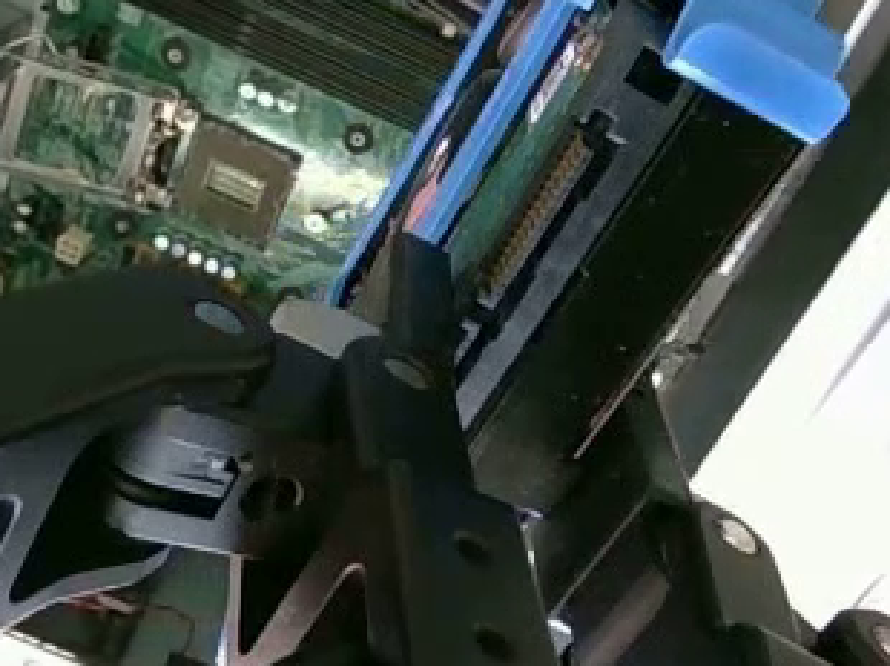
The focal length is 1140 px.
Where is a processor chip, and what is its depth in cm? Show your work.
Position in the image: (236, 176)
Edge pixels: (182, 160), (286, 202)
Size in the image = sqrt((286 - 182)^2 + (202 - 160)^2) = 112 px
Real size ≈ 4.3 cm
Depth = focal length * real size / size in the image = 1140 * 4.3 / 112 = 43.8 cm
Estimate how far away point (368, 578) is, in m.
0.09
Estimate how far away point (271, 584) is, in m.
0.11
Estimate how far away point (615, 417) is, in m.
0.14
